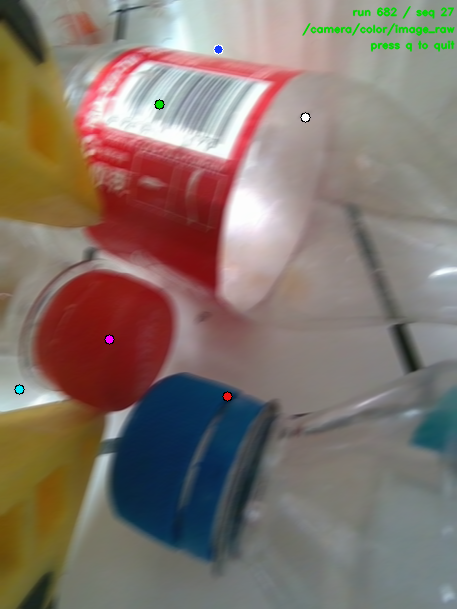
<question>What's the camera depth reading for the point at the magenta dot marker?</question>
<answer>78 millimetres.</answer>
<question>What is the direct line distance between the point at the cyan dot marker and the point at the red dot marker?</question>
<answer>79 millimetres.</answer>
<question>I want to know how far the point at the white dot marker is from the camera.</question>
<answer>77 millimetres.</answer>
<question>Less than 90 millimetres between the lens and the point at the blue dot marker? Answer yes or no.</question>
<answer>No.</answer>
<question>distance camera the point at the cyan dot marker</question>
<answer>116 millimetres.</answer>
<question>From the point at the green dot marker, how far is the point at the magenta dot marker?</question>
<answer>50 millimetres.</answer>
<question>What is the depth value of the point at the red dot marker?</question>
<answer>72 millimetres.</answer>
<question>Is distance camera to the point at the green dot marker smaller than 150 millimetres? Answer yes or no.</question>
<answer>Yes.</answer>
